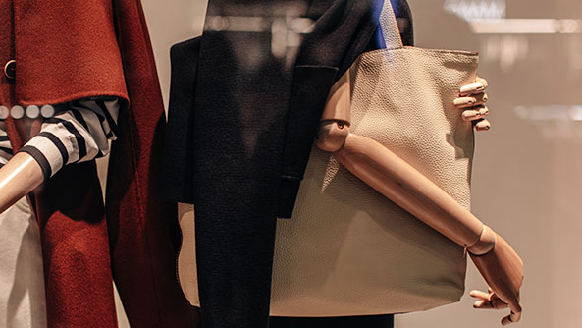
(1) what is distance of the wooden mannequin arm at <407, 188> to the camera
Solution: 153 cm
